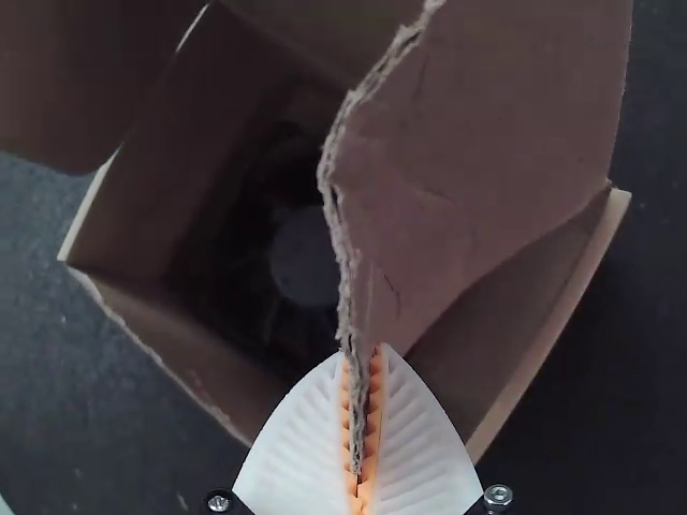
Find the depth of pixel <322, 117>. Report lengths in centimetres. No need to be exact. 27 cm
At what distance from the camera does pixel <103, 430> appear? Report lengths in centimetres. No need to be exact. 30 cm
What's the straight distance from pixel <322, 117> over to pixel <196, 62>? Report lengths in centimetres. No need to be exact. 7 cm
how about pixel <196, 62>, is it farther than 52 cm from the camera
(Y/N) N
